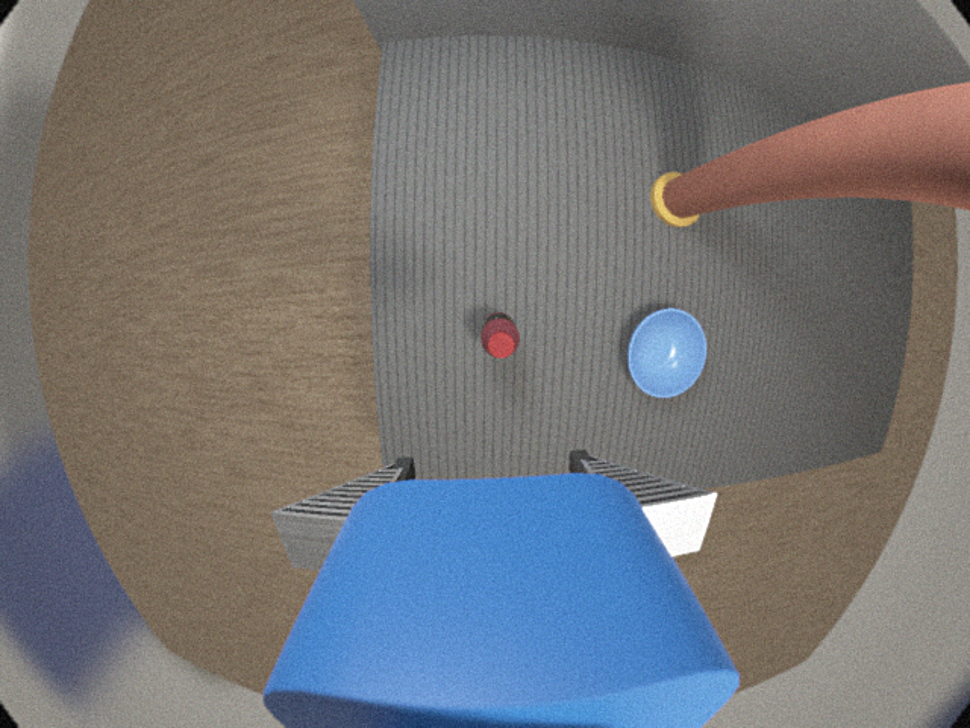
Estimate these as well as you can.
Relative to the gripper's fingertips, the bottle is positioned 1 centimetre right, 0 centimetres up and 29 centimetres forward.
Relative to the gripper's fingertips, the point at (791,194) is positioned 27 centimetres right, 17 centimetres up and 12 centimetres forward.
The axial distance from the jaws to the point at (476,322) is 43 centimetres.
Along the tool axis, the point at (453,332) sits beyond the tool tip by 43 centimetres.
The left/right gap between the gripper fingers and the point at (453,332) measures 5 centimetres left.
